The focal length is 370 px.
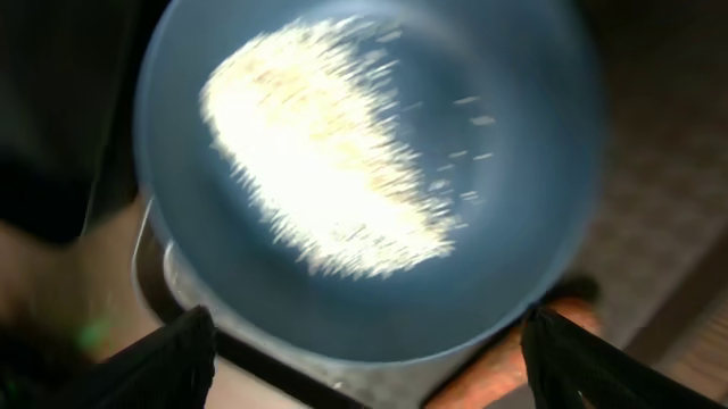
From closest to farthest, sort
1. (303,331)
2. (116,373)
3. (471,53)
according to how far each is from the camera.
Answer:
(116,373) < (471,53) < (303,331)

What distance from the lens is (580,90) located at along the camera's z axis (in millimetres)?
146

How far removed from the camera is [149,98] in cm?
17.1

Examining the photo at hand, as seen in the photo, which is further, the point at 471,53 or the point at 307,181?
the point at 307,181

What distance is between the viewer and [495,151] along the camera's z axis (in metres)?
0.19

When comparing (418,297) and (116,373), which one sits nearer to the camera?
(116,373)

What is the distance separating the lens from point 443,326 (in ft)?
0.60

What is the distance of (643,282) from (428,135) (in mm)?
142

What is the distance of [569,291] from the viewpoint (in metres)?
0.21

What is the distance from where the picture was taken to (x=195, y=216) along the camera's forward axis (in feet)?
0.66

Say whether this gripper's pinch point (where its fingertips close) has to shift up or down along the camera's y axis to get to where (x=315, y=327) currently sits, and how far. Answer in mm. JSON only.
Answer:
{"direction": "down", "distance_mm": 33}

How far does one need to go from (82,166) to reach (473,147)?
0.24m

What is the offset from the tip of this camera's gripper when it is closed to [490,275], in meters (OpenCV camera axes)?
(0.064, 0.001, 0.086)

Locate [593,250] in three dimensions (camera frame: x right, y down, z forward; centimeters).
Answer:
(12.7, 2.6, 20.0)

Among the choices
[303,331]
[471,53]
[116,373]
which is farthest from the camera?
[303,331]

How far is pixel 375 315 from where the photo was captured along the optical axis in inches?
8.02

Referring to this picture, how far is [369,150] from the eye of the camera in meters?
0.20

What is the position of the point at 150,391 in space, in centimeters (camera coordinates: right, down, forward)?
(-4.0, 3.6, 7.0)

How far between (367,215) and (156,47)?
130mm

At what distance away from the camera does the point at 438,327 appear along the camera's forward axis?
0.600 ft

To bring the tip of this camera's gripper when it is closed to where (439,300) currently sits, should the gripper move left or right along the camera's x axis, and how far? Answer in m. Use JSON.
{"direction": "right", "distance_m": 0.042}

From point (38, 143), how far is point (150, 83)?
13.4 cm

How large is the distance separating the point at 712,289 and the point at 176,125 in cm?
29.2

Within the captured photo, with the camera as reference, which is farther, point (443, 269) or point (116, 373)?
point (443, 269)

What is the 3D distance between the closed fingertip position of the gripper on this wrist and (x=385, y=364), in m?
0.10

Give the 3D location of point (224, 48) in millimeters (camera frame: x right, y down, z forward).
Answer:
(-69, -78, 185)

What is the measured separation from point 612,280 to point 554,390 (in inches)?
6.03
